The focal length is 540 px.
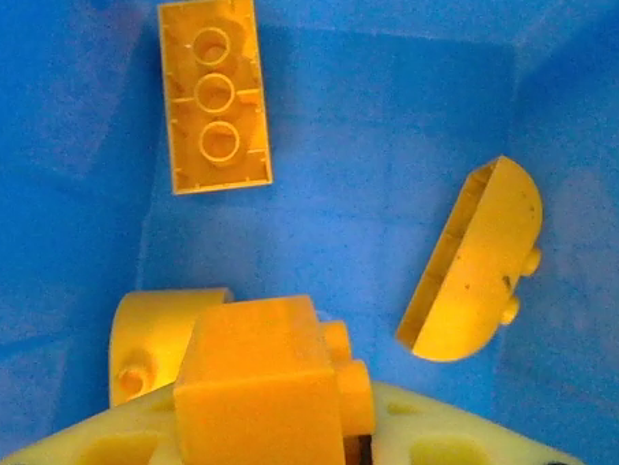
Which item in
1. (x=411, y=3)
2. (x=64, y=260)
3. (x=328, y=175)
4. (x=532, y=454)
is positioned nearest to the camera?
(x=532, y=454)

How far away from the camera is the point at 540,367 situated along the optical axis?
0.157 m

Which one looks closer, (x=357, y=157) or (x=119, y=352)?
(x=119, y=352)

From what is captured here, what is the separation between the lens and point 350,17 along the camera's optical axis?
180 millimetres

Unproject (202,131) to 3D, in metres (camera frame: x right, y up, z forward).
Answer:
(-0.034, 0.032, 0.166)

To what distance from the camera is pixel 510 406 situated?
174mm

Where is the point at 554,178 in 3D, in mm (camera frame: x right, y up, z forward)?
(70, 16, 158)

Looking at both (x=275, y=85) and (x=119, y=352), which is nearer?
(x=119, y=352)

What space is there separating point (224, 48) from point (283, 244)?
2.73 inches

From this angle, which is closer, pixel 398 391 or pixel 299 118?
pixel 398 391

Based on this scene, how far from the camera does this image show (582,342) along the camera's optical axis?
0.447 ft

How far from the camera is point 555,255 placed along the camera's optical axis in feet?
0.502

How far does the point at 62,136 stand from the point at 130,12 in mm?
52

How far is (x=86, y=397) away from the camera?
0.495 ft

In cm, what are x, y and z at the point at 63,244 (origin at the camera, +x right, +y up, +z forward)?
(-6.0, -0.3, 12.8)

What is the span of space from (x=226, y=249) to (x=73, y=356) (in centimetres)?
6.4

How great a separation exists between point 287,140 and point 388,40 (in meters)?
0.051

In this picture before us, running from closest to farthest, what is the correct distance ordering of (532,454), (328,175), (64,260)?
(532,454)
(64,260)
(328,175)

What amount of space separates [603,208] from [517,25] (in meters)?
0.077

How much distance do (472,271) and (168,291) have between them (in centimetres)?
9.0

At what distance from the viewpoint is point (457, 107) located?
19.1 centimetres

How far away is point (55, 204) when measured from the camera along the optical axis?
122 millimetres

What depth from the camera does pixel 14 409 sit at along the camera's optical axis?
0.372ft
